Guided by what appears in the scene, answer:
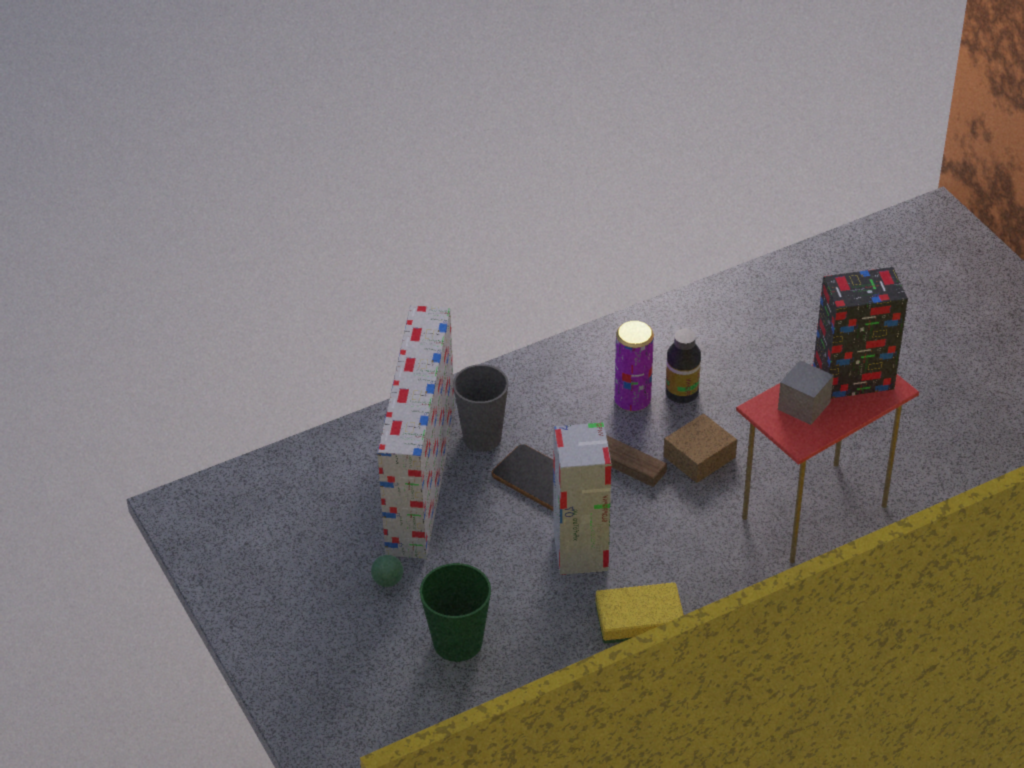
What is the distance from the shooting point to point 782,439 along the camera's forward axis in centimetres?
289.0

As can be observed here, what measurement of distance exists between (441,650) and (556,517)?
242 millimetres

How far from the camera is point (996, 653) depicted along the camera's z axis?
2835 mm

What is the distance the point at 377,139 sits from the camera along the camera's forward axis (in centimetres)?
511.0

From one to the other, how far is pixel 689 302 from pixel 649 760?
991mm

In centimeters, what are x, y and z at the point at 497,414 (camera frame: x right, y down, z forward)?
(-2.0, 4.2, 313.2)

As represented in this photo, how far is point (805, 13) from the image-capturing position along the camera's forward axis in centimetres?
543.8

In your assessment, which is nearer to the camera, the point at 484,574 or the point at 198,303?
the point at 484,574

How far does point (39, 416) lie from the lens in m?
4.49

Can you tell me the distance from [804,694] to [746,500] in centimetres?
44.6

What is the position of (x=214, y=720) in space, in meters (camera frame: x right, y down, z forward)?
(-0.520, 0.588, 3.950)

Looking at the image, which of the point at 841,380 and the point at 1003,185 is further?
the point at 1003,185

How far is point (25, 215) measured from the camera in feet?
16.19

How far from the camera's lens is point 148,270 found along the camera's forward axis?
4.80m

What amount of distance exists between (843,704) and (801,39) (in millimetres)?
2913

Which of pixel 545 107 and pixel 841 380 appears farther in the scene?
pixel 545 107

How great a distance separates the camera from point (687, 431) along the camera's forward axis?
3.15 meters

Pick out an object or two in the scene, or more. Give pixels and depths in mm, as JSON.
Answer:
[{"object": "cup", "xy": [481, 405], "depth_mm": 3103}]
